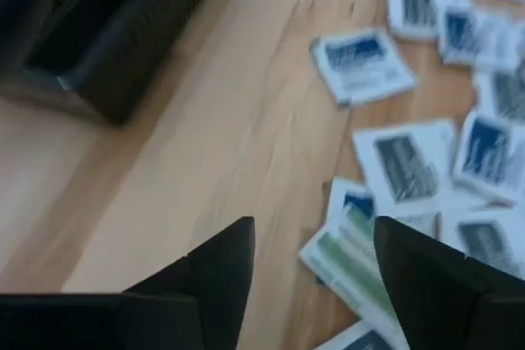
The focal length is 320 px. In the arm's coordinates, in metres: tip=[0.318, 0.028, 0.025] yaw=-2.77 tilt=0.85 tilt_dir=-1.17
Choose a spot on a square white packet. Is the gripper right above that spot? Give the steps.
Square white packet: at (481, 39)
Going straight down, the gripper lands at: (313, 256)
Offset right in the picture ≈ 0.109 m
Offset up in the picture ≈ 0.131 m
Picture right, in the arm's axes = (cos(yaw), sin(yaw)) = (cos(-2.77), sin(-2.77)) = (-0.932, -0.363)
Picture up, in the arm's axes = (-sin(yaw), cos(yaw)) = (0.363, -0.932)
Move = offset right × picture right + offset up × picture up = 0.109 × (-0.932, -0.363) + 0.131 × (0.363, -0.932) = (-0.054, -0.162) m
New position = tip + move = (0.318, 0.028) + (-0.054, -0.162) = (0.264, -0.134) m
Distance to move = √((-0.054)² + (-0.162)²) = 0.171 m
Lined up (within 0.02 m)? 0.171 ≥ 0.02, so no
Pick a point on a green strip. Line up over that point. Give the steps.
Green strip: at (370, 286)
Going straight down, the gripper lands at: (313, 256)
Offset right in the picture ≈ 0.024 m
Offset up in the picture ≈ -0.013 m
Picture right, in the arm's axes = (cos(yaw), sin(yaw)) = (cos(-2.77), sin(-2.77)) = (-0.932, -0.363)
Picture up, in the arm's axes = (-sin(yaw), cos(yaw)) = (0.363, -0.932)
Move = offset right × picture right + offset up × picture up = 0.024 × (-0.932, -0.363) + (-0.013) × (0.363, -0.932) = (-0.027, 0.003) m
New position = tip + move = (0.318, 0.028) + (-0.027, 0.003) = (0.291, 0.031) m
Distance to move = √((-0.027)² + 0.003²) = 0.027 m
Lined up before moving (within 0.02 m)? 0.027 ≥ 0.02, so no
